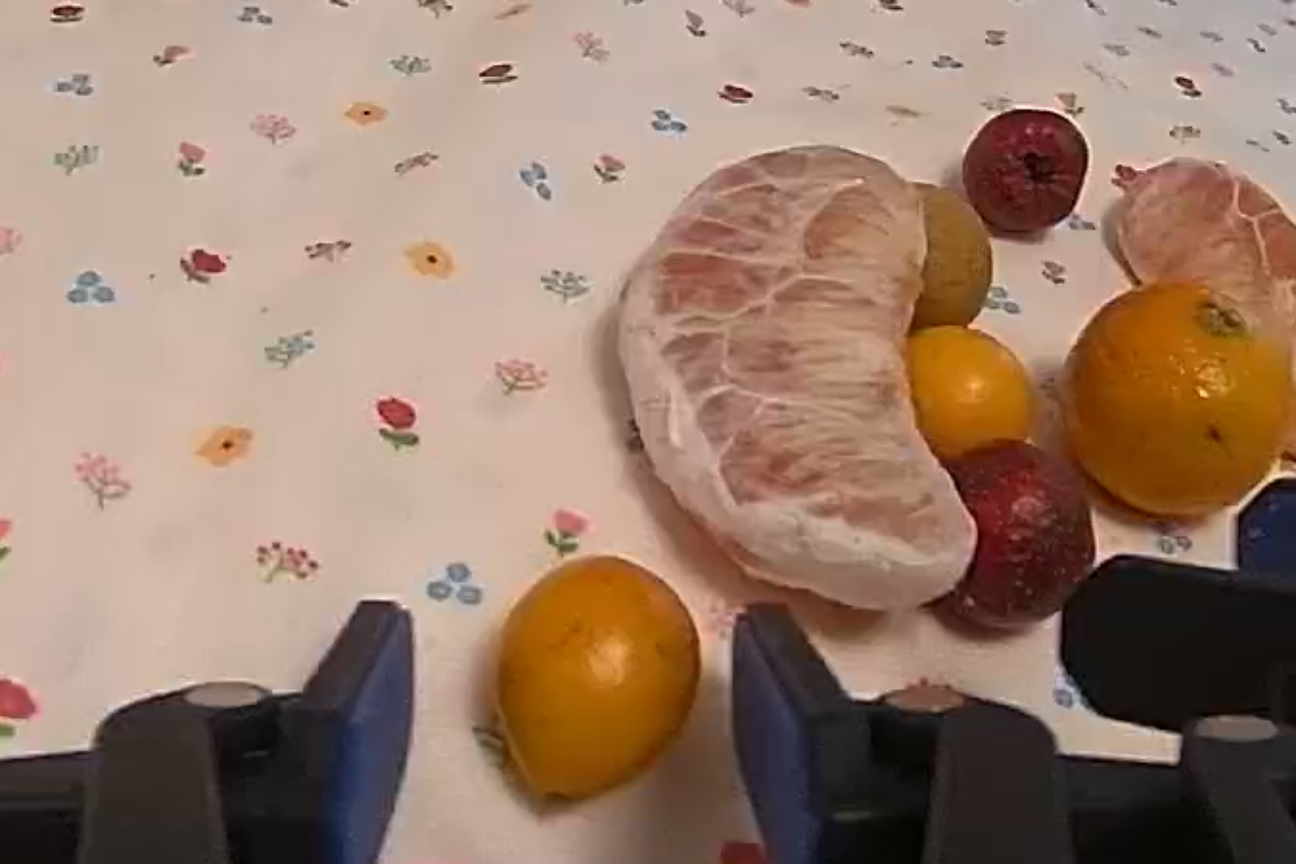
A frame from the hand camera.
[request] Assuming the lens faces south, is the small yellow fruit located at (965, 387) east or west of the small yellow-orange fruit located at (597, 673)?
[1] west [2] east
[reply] 1
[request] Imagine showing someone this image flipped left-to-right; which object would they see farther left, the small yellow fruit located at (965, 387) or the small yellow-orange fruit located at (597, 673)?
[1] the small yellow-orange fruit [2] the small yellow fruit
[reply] 2
